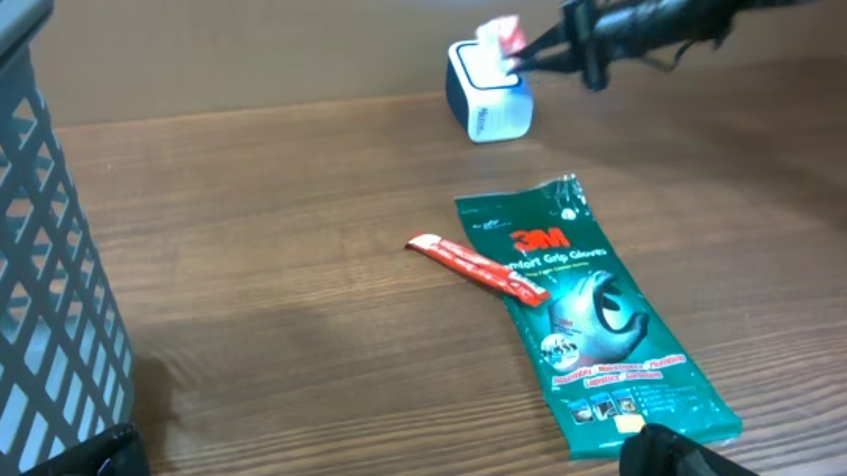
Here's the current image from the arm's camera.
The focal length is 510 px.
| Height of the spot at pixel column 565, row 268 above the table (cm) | 1.5 |
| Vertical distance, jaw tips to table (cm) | 25.9 |
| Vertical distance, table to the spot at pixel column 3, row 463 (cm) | 15.9 |
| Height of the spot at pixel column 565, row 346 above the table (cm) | 1.6 |
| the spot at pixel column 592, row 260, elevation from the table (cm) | 1.6 |
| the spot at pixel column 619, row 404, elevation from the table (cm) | 2.0 |
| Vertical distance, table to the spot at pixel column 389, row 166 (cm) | 0.0 |
